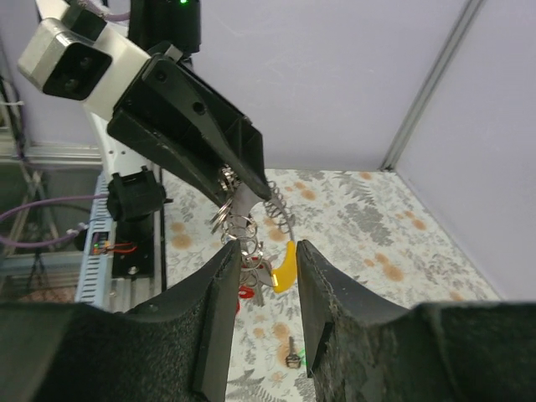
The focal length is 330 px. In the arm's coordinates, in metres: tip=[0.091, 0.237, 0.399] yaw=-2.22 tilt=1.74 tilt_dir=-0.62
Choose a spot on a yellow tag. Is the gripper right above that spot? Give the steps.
Yellow tag: at (283, 276)
Spot straight below the gripper: below the image
Error right in the image ≈ 0.028 m
Error up in the image ≈ 0.051 m
Image right, in the arm's axes = (cos(yaw), sin(yaw)) = (cos(-2.22), sin(-2.22)) = (-0.605, -0.797)
Image up, in the arm's axes = (-sin(yaw), cos(yaw)) = (0.797, -0.605)
Move = error right · image right + error up · image up = 0.028 · (-0.605, -0.797) + 0.051 · (0.797, -0.605) = (0.024, -0.053) m
Goal = tip + move = (0.091, 0.237) + (0.024, -0.053) = (0.115, 0.184) m
Distance to move = √(0.024² + (-0.053)²) = 0.058 m
Lined up (within 0.02 m)? 0.058 ≥ 0.02, so no
